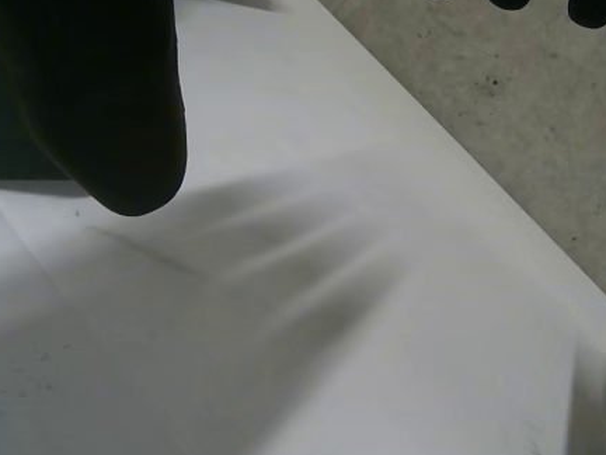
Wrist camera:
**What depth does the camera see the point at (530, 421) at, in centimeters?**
About 28.6 cm.

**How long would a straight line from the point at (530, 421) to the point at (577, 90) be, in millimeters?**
About 410 mm.

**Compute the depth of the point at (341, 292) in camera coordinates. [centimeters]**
About 25.7 cm.

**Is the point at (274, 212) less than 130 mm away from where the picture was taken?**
No.

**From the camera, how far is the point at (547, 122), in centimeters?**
About 58.5 cm.

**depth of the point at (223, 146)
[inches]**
About 10.9 in.

